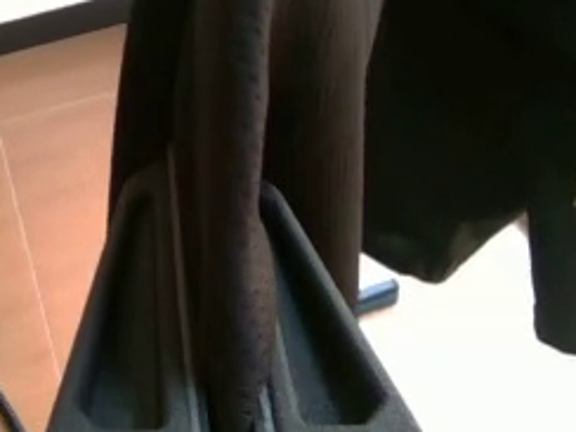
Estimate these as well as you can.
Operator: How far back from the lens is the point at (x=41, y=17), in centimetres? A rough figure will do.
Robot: 188 centimetres.
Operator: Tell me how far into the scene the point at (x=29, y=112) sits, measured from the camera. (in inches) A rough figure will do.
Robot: 68 inches.
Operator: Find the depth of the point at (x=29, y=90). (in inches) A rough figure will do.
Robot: 70 inches.
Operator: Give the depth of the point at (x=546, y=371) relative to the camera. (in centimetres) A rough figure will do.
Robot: 132 centimetres.
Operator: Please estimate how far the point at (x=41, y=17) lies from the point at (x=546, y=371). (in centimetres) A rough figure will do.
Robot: 140 centimetres.
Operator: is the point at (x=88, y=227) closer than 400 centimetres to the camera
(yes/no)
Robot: Yes.
